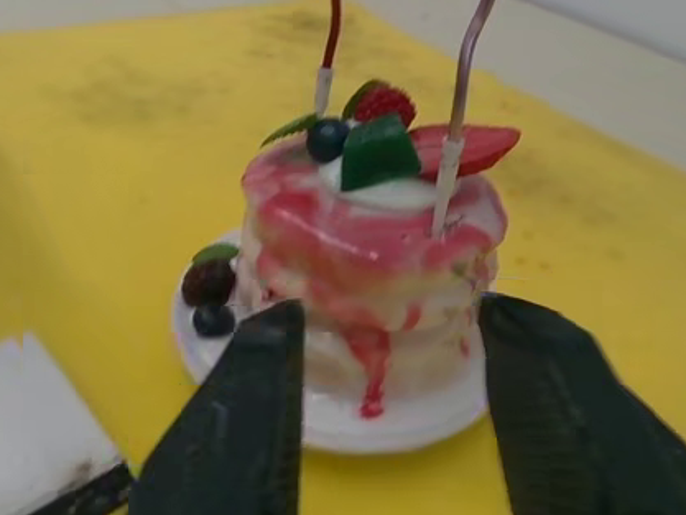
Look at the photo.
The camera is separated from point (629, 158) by 39cm.
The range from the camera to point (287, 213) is 18cm.
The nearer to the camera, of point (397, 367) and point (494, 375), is point (494, 375).
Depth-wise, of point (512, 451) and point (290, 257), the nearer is point (512, 451).
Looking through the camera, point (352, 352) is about 19cm away.
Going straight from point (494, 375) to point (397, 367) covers 10cm.
